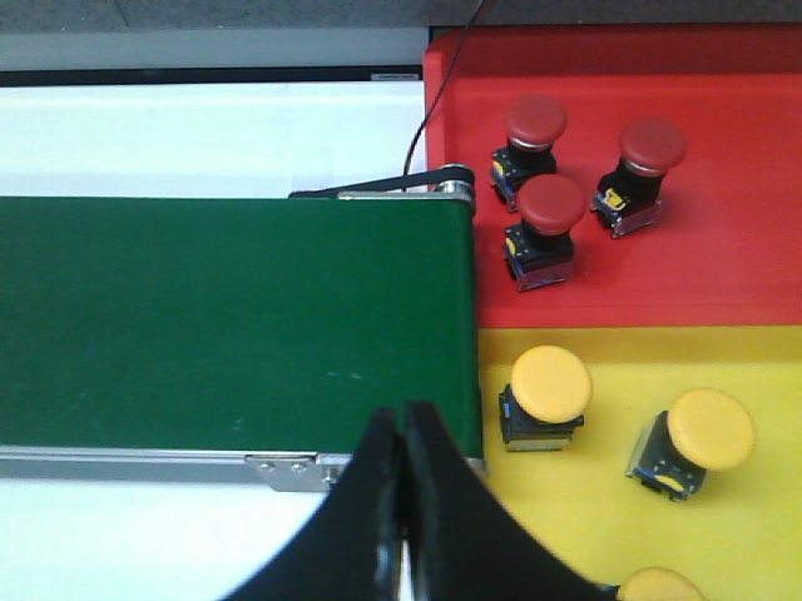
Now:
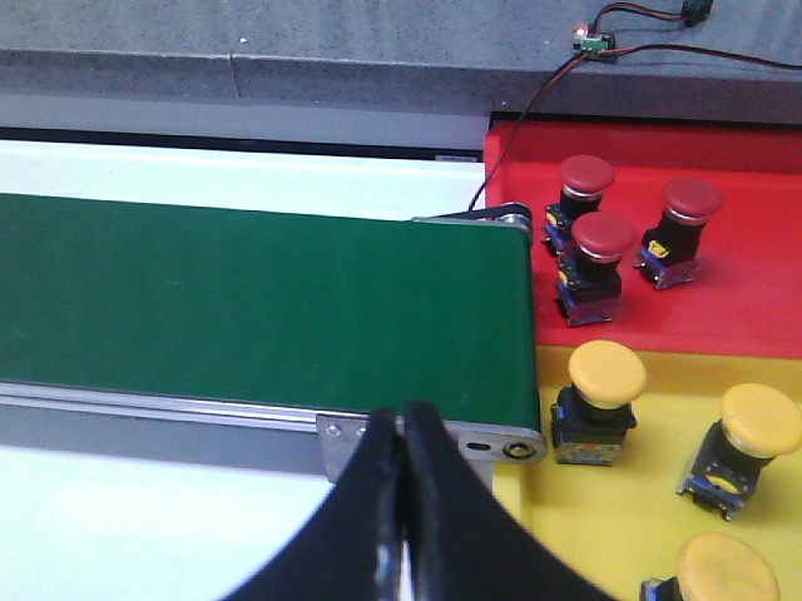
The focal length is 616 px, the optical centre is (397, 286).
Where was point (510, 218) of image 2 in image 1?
[450, 186]
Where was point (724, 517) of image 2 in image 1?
[673, 499]
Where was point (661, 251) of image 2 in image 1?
[617, 202]
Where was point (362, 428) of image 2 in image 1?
[297, 465]
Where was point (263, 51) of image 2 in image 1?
out of view
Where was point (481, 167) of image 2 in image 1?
[423, 89]
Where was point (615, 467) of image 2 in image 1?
[565, 452]
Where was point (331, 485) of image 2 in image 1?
[278, 495]
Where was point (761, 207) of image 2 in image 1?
[731, 119]
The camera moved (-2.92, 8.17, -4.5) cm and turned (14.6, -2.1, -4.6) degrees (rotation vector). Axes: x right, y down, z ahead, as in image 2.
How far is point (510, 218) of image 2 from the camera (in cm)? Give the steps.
In image 1: (450, 186)
Lens distortion: small
Without the rotation = (450, 186) rotated by (-14.6, 2.1, 4.6) degrees = (474, 349)
Parallax in y = 349 - 218 = 131 px
Pixels from centre = 349 - 286 = 63 px
Depth = (focal length * move down - pixels from centre * move ahead) / parallax = (616 * 8.17 - 63 * (-4.5)) / 131 = (5032.72 - (-283.5)) / 131 = 5316.22 / 131 = 40.6 cm
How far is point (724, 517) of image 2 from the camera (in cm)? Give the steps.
In image 1: (673, 499)
Lens distortion: small
Without the rotation = (673, 499) rotated by (-14.6, 2.1, 4.6) degrees = (715, 730)
Parallax in y = 730 - 517 = 213 px
Pixels from centre = 730 - 286 = 444 px
Depth = (focal length * move down - pixels from centre * move ahead) / parallax = (616 * 8.17 - 444 * (-4.5)) / 213 = (5032.72 - (-1998)) / 213 = 7030.72 / 213 = 33.0 cm
